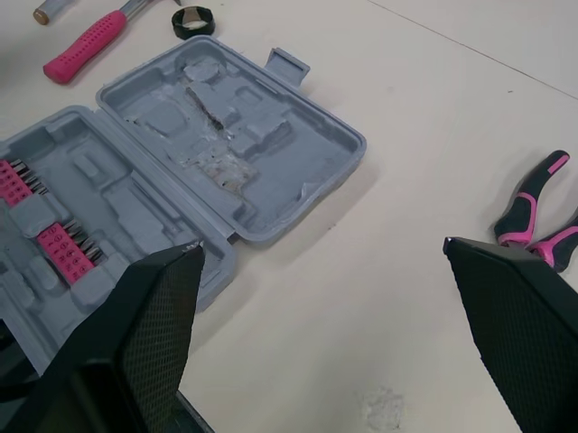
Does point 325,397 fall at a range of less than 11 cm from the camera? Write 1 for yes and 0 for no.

0

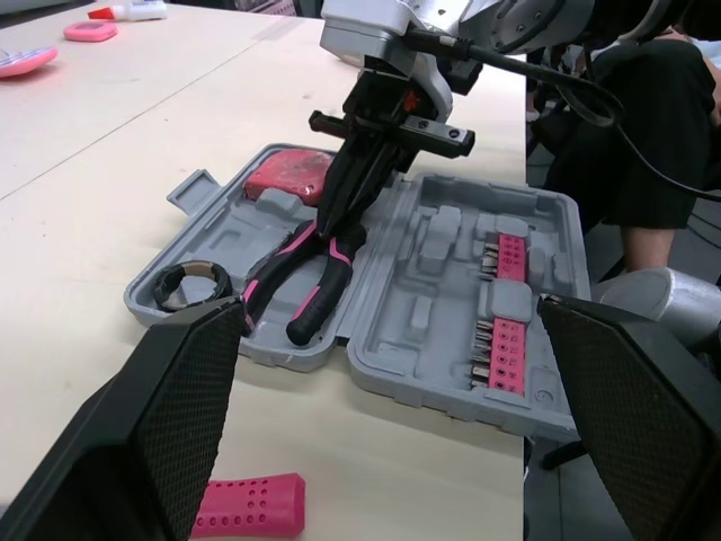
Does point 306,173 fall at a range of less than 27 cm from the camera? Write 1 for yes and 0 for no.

0

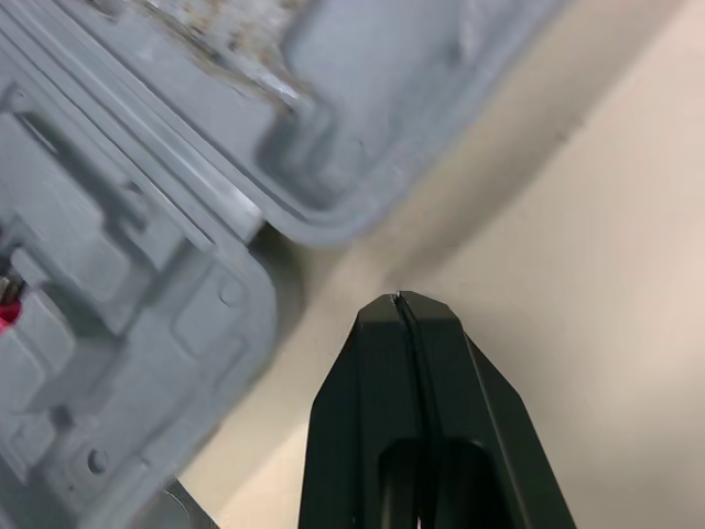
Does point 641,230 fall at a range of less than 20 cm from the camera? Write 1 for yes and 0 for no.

1

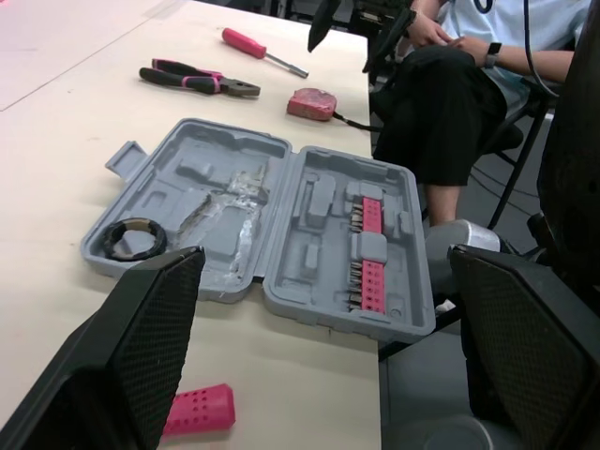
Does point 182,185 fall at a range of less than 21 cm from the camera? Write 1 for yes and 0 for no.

0

